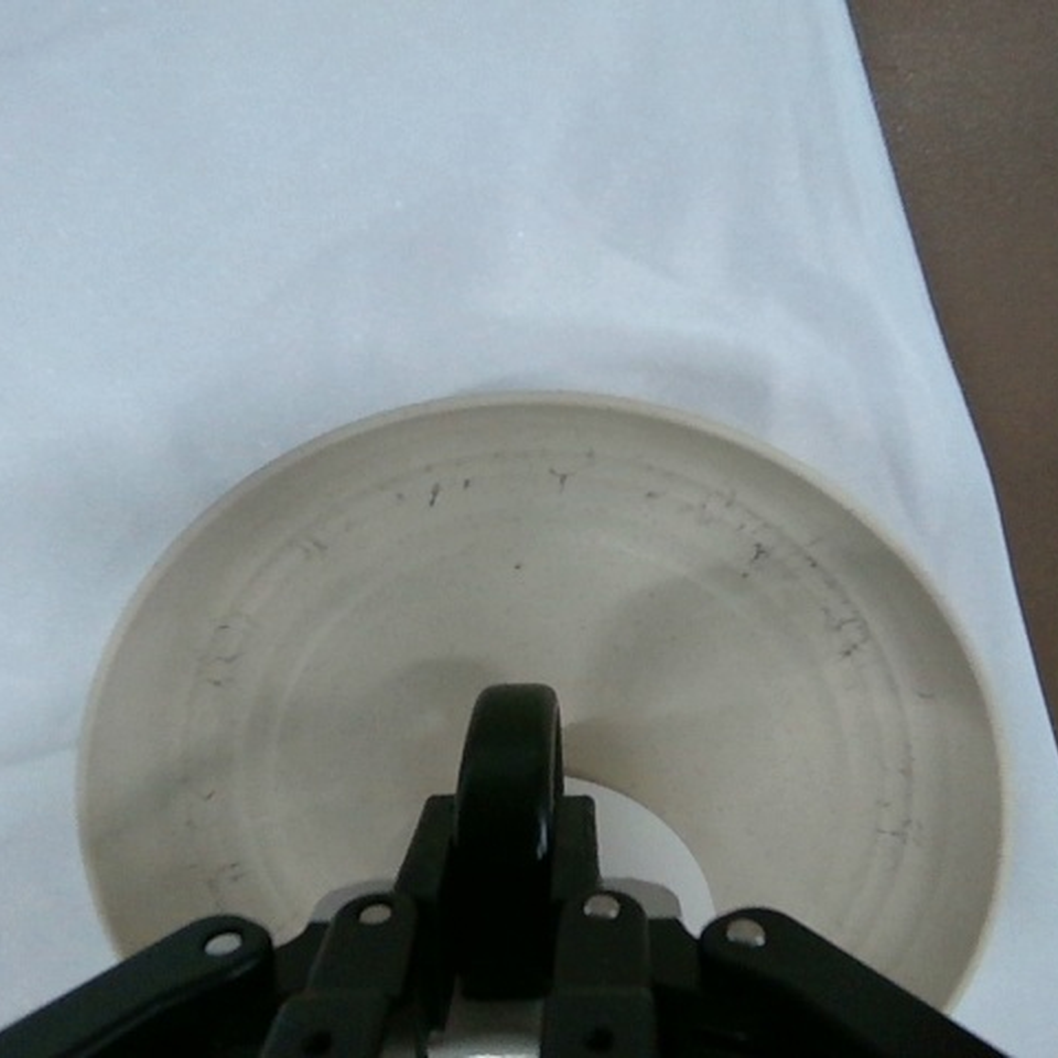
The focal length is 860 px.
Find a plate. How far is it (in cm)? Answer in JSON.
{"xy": [763, 677], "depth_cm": 22.5}
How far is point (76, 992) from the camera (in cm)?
10.0
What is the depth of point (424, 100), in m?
0.198
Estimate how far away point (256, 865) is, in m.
0.244
